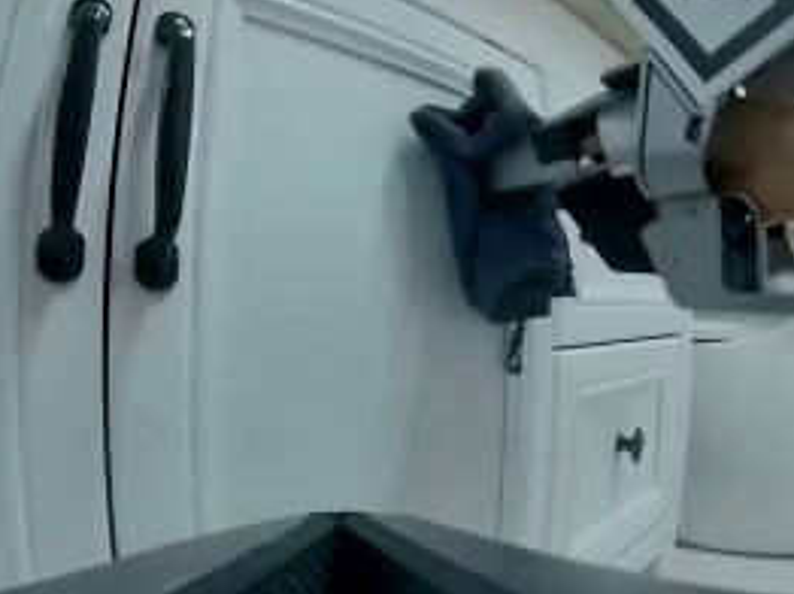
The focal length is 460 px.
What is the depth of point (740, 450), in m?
0.656
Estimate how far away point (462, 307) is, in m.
0.272
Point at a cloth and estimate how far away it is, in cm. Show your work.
Position in the image: (510, 243)
Edges: (468, 98), (535, 315)
Size in pixels = √((535 - 468)² + (315 - 98)²) = 227 px
Actual size ≈ 13.7 cm
Depth = focal length × actual size / size in pixels = 460 × 13.7 / 227 = 27.8 cm
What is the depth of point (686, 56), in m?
0.145
